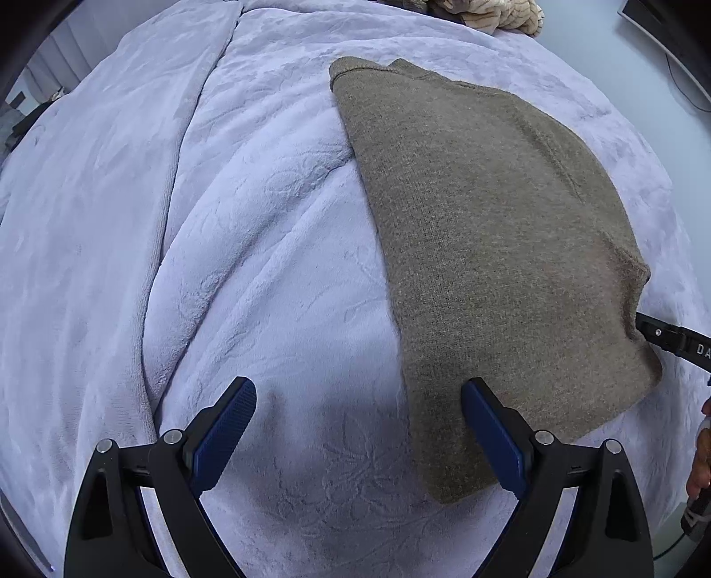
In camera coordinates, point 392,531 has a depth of 11.5 cm.
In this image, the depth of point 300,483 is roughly 12.2 cm.
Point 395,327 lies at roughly 14.2 cm from the camera.
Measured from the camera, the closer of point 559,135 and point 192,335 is point 192,335.
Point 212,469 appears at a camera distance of 6.9 cm.
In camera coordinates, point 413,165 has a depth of 14.2 cm.
